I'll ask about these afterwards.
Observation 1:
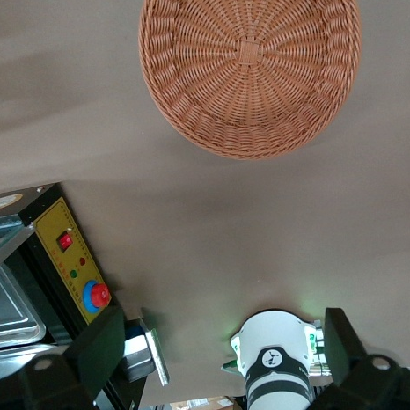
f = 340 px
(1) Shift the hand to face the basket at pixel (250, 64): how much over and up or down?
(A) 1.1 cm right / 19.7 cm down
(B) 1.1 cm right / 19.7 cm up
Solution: B
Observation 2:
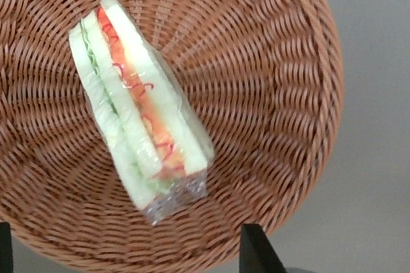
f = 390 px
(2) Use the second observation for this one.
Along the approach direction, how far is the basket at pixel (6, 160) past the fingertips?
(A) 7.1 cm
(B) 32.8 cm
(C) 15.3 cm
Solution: C
